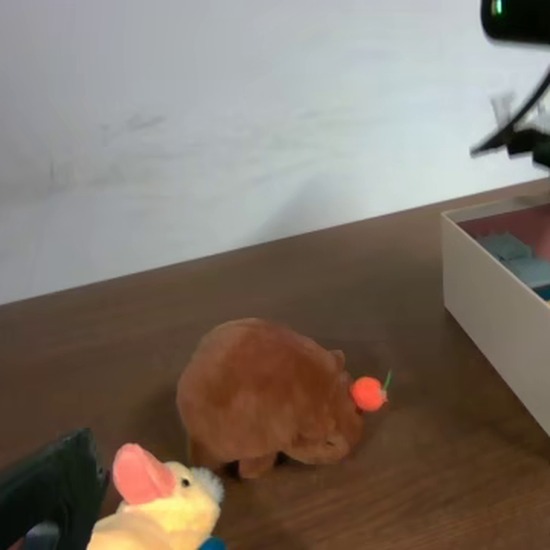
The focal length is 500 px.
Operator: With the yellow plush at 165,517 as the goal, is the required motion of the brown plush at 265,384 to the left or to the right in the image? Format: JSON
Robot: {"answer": "left"}
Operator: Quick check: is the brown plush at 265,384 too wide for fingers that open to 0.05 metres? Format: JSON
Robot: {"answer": true}
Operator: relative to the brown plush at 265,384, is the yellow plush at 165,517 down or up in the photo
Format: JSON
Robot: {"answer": "down"}
